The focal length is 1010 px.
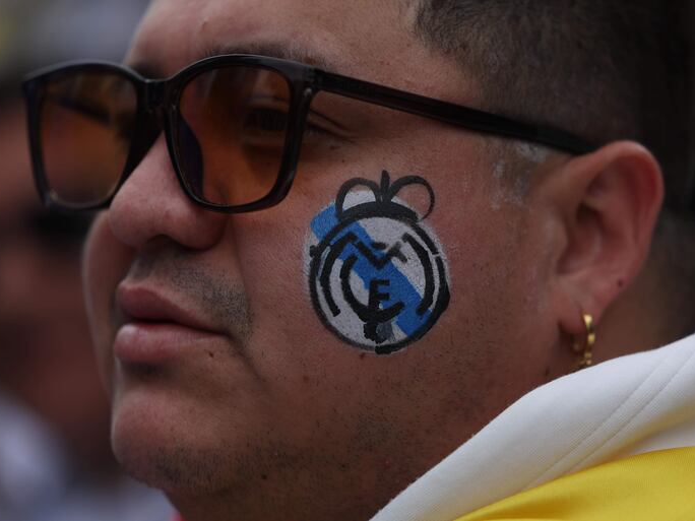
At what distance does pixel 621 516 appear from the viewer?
1751mm

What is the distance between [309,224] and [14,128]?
8.79 feet

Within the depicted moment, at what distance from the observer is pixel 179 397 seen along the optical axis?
6.94 feet

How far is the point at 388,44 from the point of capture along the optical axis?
2.15 metres

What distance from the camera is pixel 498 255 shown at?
7.01 ft

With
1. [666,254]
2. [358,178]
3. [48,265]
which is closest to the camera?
[358,178]

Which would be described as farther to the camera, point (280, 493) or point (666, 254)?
point (666, 254)

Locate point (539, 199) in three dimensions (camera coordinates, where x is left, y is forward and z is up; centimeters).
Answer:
(-42, 223, 13)

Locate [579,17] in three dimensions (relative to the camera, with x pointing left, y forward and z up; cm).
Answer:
(-56, 241, 58)

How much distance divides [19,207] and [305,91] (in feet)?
7.85

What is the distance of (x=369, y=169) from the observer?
2098 mm

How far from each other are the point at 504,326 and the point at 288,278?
1.55 ft

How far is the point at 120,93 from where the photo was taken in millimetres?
2463

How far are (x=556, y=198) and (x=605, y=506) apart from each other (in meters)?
0.75

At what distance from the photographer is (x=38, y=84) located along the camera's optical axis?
2.66m

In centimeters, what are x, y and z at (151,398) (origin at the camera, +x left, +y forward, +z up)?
(42, 214, -29)

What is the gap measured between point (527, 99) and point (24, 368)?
9.43 feet

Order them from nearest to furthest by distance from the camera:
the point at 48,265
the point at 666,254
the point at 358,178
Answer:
the point at 358,178 < the point at 666,254 < the point at 48,265

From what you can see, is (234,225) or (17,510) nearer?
(234,225)

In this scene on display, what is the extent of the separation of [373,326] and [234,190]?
0.41m

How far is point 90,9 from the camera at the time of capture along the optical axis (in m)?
4.73

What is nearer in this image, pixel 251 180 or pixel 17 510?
pixel 251 180

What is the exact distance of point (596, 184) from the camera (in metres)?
2.34
